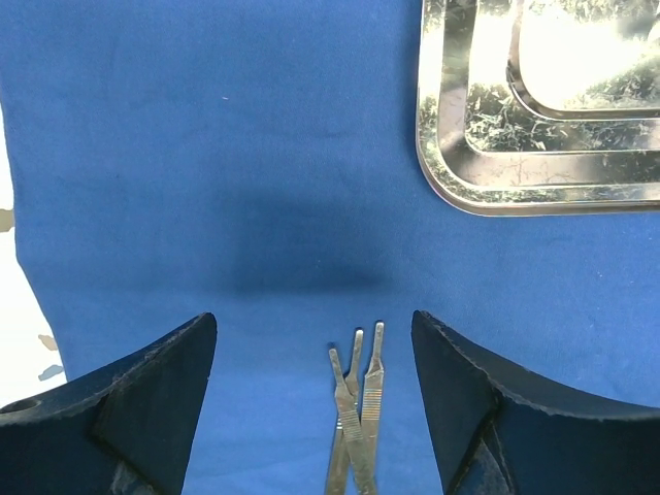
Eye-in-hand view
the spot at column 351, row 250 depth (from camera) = 173 millimeters
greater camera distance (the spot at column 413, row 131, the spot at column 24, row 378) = The spot at column 24, row 378
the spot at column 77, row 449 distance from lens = 66 millimeters
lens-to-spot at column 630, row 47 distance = 144 millimeters
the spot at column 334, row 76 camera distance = 145 millimeters
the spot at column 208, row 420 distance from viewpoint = 216 millimeters
